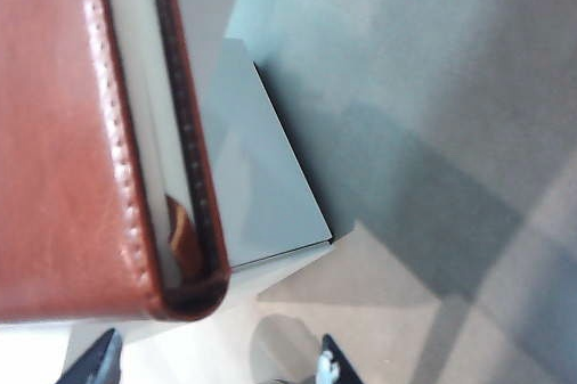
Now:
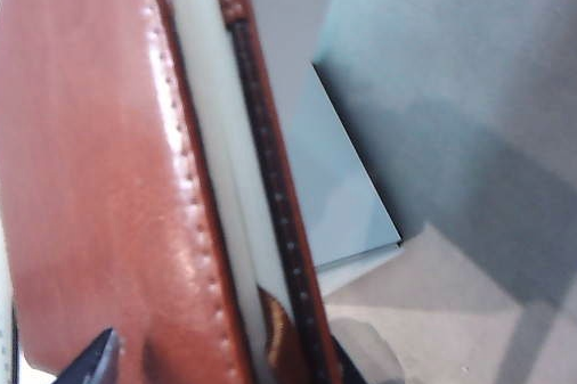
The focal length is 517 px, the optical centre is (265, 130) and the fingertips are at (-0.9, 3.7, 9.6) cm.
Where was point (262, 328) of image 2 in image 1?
[167, 223]
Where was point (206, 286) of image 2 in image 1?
[122, 189]
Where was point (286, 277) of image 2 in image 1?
[190, 189]
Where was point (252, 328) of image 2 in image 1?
[158, 221]
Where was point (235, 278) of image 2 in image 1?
[146, 184]
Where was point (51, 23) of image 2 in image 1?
out of view
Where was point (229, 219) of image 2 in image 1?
[144, 141]
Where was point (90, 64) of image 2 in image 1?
[31, 19]
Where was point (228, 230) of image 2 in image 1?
[143, 148]
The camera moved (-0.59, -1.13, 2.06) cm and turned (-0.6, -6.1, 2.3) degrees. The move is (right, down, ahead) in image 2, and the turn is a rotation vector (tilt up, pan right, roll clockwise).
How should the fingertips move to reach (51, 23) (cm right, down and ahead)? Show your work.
Match in image 1: out of view, so can't triangulate
Depth by eye ≈ 14.4 cm
Right of the camera = (x − centre x) × depth ÷ focal length = (51 − 265) × 14.4 ÷ 517 = -6.0 cm
Down from the camera = (y − centre y) × depth ÷ focal length = (23 − 130) × 14.4 ÷ 517 = -3.0 cm
Offset = (right, down, depth) − fingertips = (-6.0, -3.0, 14.4) − (-0.9, 3.7, 9.6) = (-5.1, -6.7, 4.8) cm
If I closed now, would that point be between the fingertips? no
